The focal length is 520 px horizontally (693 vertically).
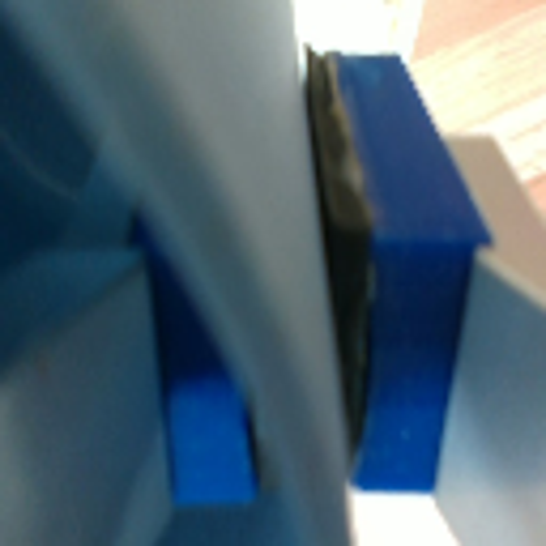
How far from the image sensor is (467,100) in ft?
0.93

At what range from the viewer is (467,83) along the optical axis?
28.0 centimetres

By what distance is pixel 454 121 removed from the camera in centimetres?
28.8

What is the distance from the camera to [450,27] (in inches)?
10.55

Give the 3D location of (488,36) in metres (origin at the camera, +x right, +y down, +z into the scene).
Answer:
(0.109, -0.090, 0.271)

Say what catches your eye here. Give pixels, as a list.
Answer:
- cup (215,258)

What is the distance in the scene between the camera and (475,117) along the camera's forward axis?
0.29 m

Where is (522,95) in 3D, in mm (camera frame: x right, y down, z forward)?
(133, -71, 285)

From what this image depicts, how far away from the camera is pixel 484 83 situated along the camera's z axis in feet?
0.92

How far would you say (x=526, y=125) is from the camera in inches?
11.50

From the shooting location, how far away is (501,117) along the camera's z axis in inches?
11.38
